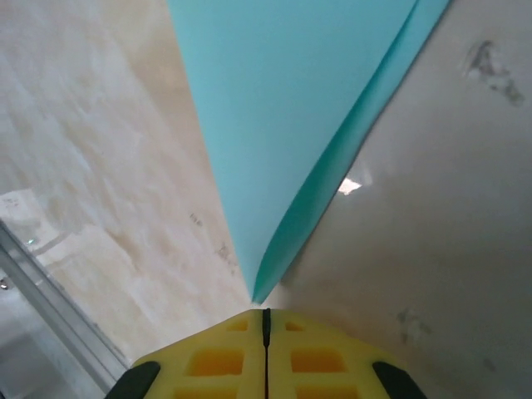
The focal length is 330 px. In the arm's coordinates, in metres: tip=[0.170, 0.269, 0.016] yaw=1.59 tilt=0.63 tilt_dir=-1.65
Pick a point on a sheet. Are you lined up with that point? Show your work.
Sheet: pixel (283, 109)
Where the gripper would land if lowered vertically: (282, 312)
Offset right in the image ≈ 0.001 m
Offset up in the image ≈ 0.060 m
Image right, in the arm's axes = (cos(yaw), sin(yaw)) = (cos(1.59), sin(1.59)) = (-0.019, 1.000)
Image up, in the arm's axes = (-sin(yaw), cos(yaw)) = (-1.000, -0.019)
Move = offset right × image right + offset up × image up = 0.001 × (-0.019, 1.000) + 0.060 × (-1.000, -0.019) = (-0.060, 0.000) m
Target = tip + move = (0.170, 0.269) + (-0.060, 0.000) = (0.110, 0.269) m
Length of the move = √((-0.060)² + 0.000²) = 0.060 m
Lined up (within 0.02 m)? 0.060 ≥ 0.02, so no
